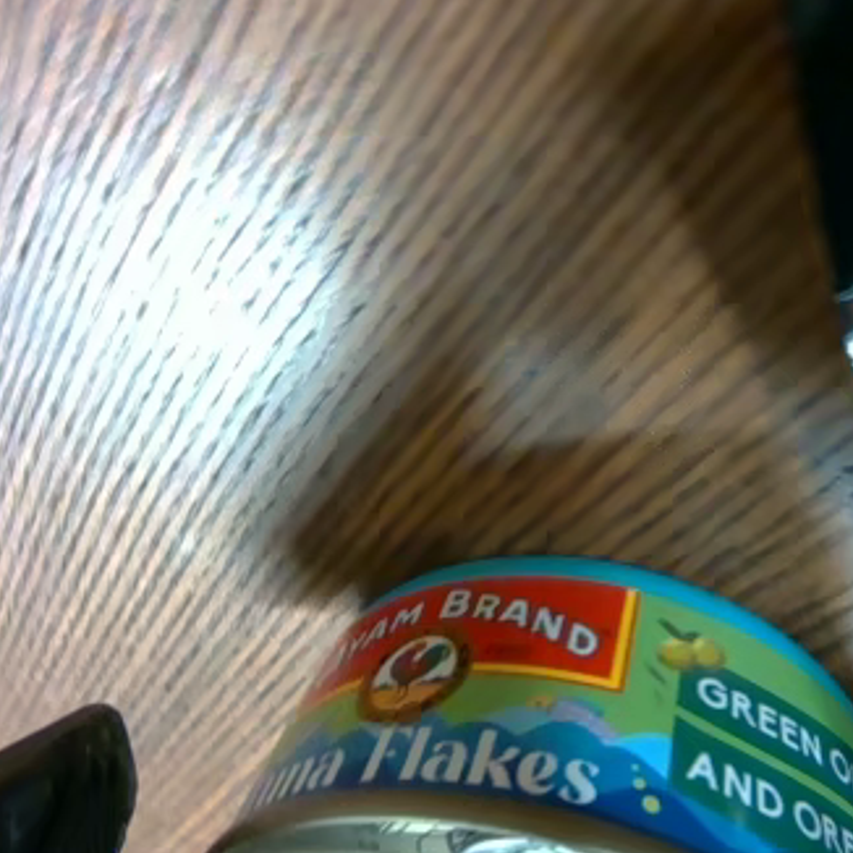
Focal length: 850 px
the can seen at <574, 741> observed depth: 7 centimeters
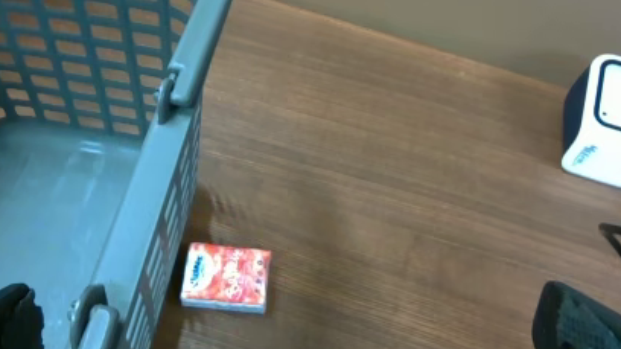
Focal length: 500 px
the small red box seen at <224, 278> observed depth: 43 centimeters
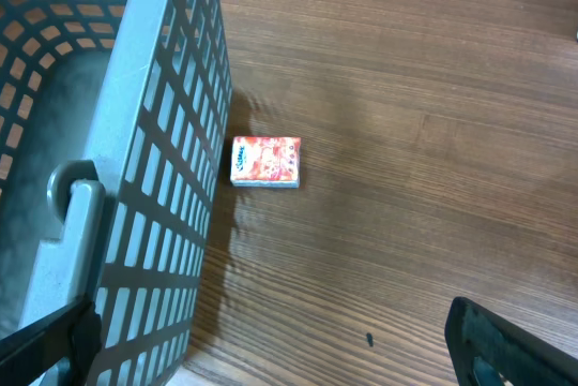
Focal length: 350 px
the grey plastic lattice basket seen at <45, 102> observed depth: 40 centimeters
